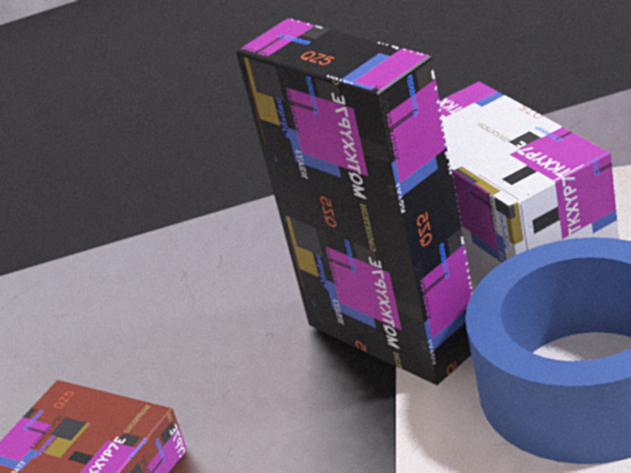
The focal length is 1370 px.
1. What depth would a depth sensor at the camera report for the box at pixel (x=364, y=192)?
63.9 cm.
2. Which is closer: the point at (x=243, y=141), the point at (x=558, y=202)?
The point at (x=558, y=202).
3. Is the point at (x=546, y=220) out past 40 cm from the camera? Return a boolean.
True
